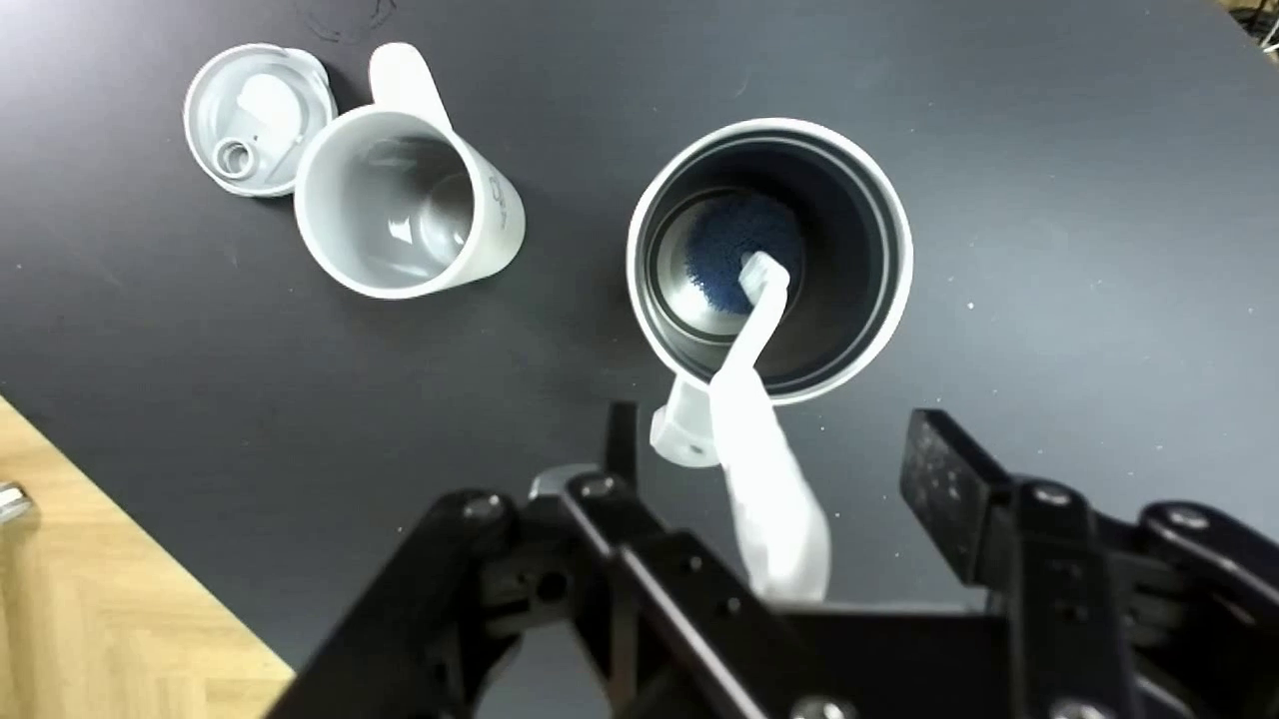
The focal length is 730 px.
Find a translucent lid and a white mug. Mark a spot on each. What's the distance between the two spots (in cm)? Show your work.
Translucent lid: at (260, 106), depth ≈ 43.3 cm
White mug: at (406, 206), depth ≈ 42.6 cm
Gap across the image ≈ 10.7 cm
Depth gap = 43.3 - 42.6 = 0.7 cm
Total distance = √(gap across the image² + depth gap²) = √(10.7² + 0.7²) = 10.7 cm
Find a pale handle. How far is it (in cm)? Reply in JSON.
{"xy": [402, 81], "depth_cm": 34.4}
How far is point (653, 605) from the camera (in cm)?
9.0
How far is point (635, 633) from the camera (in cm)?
10.3
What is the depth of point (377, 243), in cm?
38.7
